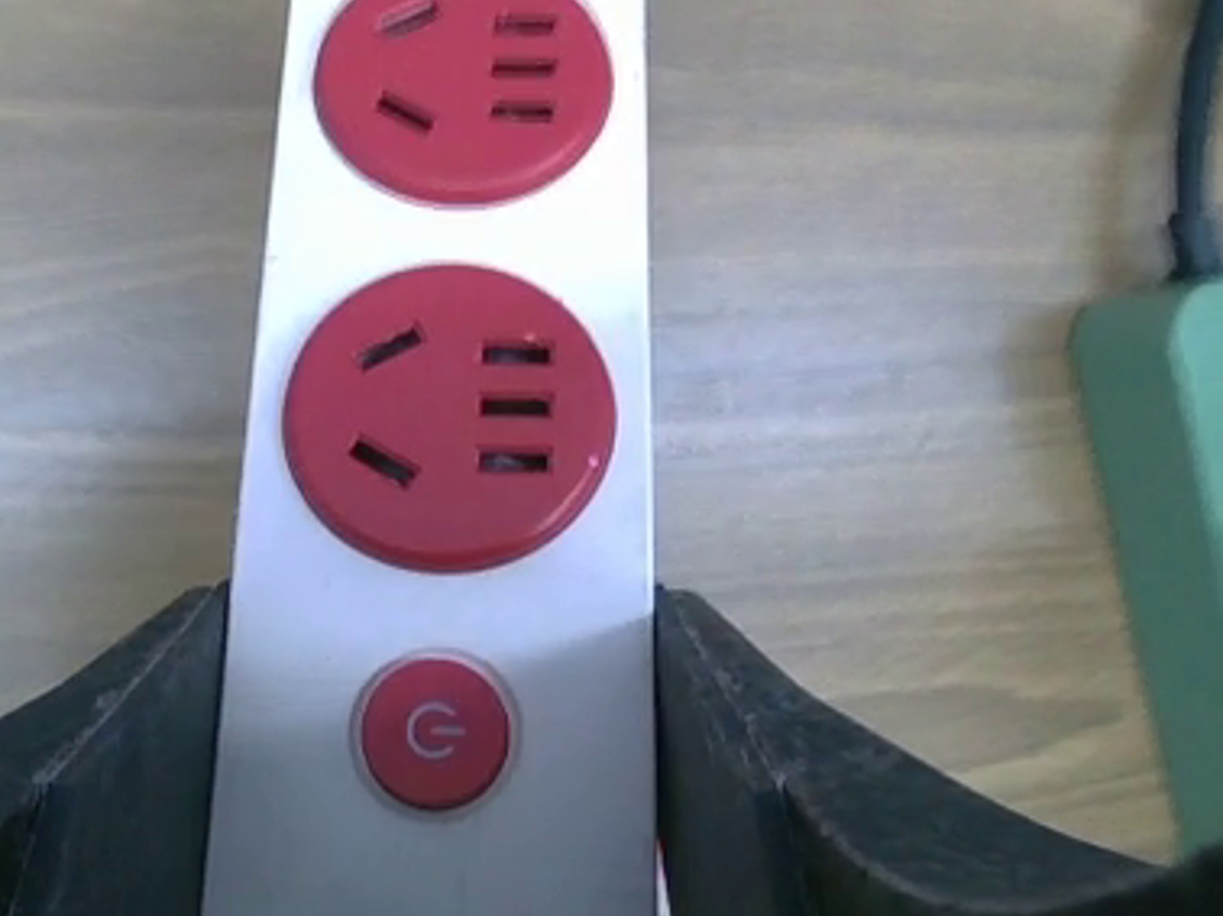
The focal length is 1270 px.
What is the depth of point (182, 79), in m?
0.22
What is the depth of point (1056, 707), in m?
0.26
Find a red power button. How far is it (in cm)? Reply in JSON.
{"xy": [438, 726], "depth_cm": 12.6}
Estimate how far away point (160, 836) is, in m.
0.12
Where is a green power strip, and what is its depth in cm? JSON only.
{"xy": [1185, 370], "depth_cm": 23.2}
